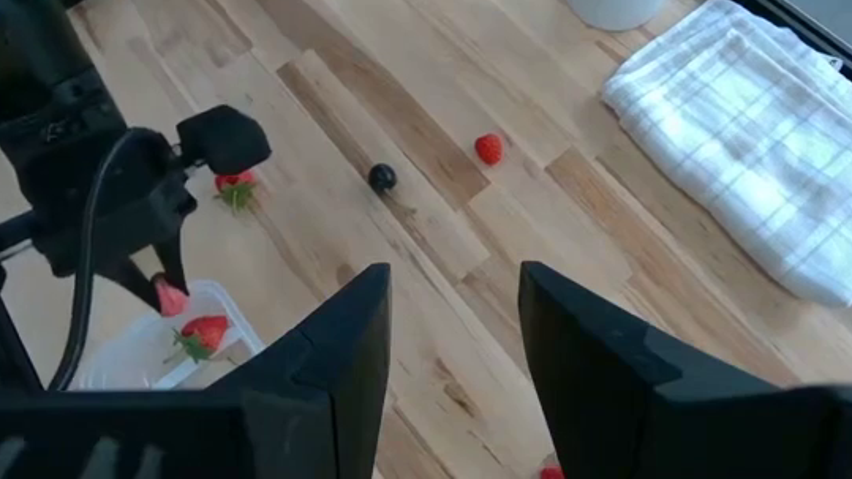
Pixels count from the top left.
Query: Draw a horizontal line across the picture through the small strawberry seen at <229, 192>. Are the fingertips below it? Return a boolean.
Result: True
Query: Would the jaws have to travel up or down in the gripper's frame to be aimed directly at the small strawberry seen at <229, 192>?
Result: Down
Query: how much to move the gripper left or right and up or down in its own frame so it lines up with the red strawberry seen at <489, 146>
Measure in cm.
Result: Right by 5.6 cm, then down by 6.4 cm
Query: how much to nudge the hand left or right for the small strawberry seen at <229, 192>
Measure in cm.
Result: Left by 17.5 cm
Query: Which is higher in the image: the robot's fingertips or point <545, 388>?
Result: The robot's fingertips
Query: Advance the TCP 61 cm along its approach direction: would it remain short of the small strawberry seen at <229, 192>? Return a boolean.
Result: False
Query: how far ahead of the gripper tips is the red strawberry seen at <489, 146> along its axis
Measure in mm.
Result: Approximately 353 mm
